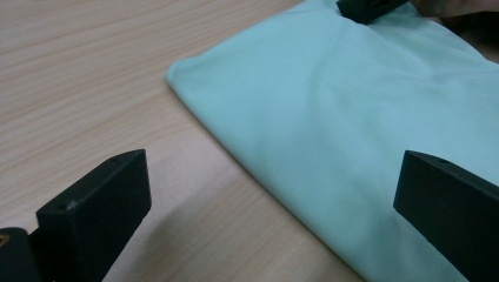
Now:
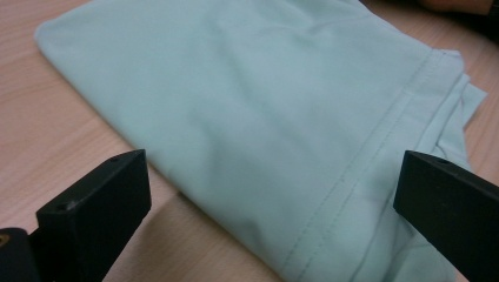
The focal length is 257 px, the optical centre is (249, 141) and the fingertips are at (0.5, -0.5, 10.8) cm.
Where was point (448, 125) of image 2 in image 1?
out of view
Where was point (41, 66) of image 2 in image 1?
[173, 105]
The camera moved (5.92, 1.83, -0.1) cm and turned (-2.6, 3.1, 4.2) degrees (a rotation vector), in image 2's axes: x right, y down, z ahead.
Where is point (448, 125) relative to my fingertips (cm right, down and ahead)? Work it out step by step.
Match in image 1: out of view, so can't triangulate
Estimated depth ≈ 13.5 cm
Right of the camera ≈ 10.6 cm
Down from the camera ≈ -0.9 cm
From the fingertips = (right, down, depth) - fingertips = (10.6, -0.9, 13.5) - (0.5, -0.5, 10.8) = (10.1, -0.4, 2.7) cm
Is that point where the fingertips would close? no
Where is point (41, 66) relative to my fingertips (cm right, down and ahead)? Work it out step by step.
Match in image 1: (173, 105)
Lens distortion: small
Corrected for the turn = (173, 105) rotated by (2.6, -3.1, -4.2) degrees = (154, 99)
Shift in x = 154 - 41 = 113 px
Pixels from centre = 154 - 249 = -95 px
Depth = (focal length * move right - pixels from centre * move ahead) / shift = (257 * 5.92 - (-95) * (-0.1)) / 113 = (1521.44 - 9.5) / 113 = 1511.94 / 113 = 13.4 cm
Right of the camera ≈ -11.0 cm
Down from the camera ≈ -4.0 cm
From the fingertips = (right, down, depth) - fingertips = (-11.0, -4.0, 13.4) - (0.5, -0.5, 10.8) = (-11.5, -3.5, 2.6) cm
Is that point where the fingertips would close? no
